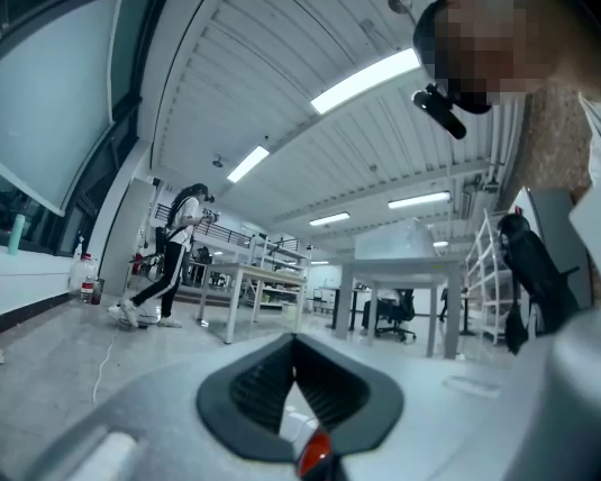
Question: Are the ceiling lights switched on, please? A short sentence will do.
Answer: Yes, the ceiling lights are switched on.

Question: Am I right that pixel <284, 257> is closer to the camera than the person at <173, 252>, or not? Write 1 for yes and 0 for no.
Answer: 0

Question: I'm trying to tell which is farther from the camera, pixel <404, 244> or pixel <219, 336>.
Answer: Pixel <219, 336> is more distant.

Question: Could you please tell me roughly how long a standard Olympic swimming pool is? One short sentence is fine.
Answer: An Olympic swimming pool is 50 metres long.

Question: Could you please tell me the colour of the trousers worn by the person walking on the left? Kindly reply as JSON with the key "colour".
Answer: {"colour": "black"}

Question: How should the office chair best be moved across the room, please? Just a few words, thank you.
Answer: Roll it gently by its backrest.

